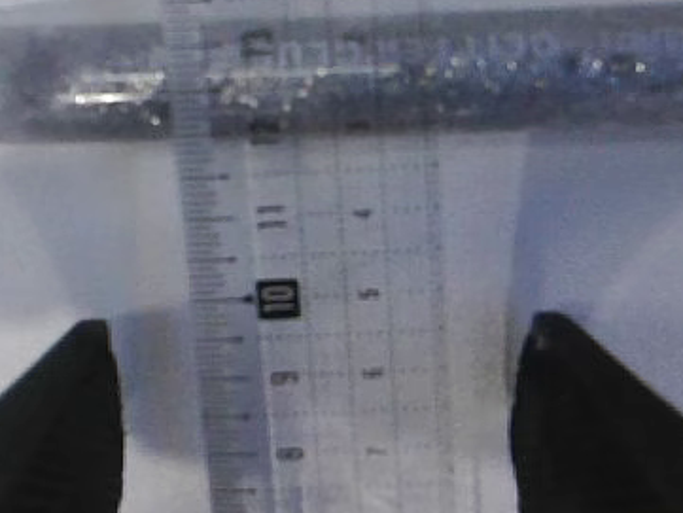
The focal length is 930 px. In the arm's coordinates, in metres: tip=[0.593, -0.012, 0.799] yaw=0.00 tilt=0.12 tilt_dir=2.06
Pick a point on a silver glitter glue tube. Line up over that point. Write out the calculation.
Silver glitter glue tube: at (394, 70)
Where the gripper would land: (312, 342)
Gap right in the picture ≈ 0.010 m
Gap up in the picture ≈ 0.037 m
Picture right, in the arm's axes = (cos(yaw), sin(yaw)) = (cos(0.00), sin(0.00)) = (1.000, 0.000)
Picture up, in the arm's axes = (-sin(yaw), cos(yaw)) = (0.000, 1.000)
Move = gap right · picture right + gap up · picture up = 0.010 · (1.000, 0.000) + 0.037 · (0.000, 1.000) = (0.010, 0.037) m
New position = tip + move = (0.593, -0.012) + (0.010, 0.037) = (0.603, 0.025) m
Distance to move = √(0.010² + 0.037²) = 0.038 m
Already lined up (within 0.02 m)? 0.038 ≥ 0.02, so no
